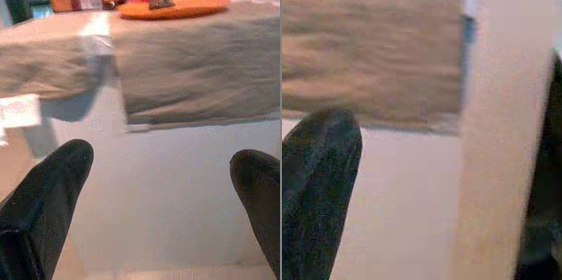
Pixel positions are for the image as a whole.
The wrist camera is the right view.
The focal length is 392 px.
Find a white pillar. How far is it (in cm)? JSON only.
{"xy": [511, 84], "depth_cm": 46.2}
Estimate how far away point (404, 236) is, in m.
0.59
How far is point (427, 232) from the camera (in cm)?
58.4
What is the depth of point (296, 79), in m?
0.48
